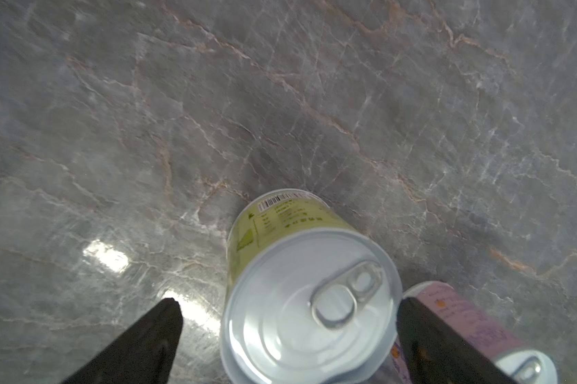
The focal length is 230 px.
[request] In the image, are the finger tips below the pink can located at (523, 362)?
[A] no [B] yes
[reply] A
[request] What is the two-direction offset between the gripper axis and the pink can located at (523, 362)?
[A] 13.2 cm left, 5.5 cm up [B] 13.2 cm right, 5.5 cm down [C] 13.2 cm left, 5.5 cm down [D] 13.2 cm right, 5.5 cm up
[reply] B
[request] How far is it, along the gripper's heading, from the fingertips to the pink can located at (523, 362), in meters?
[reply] 0.008 m
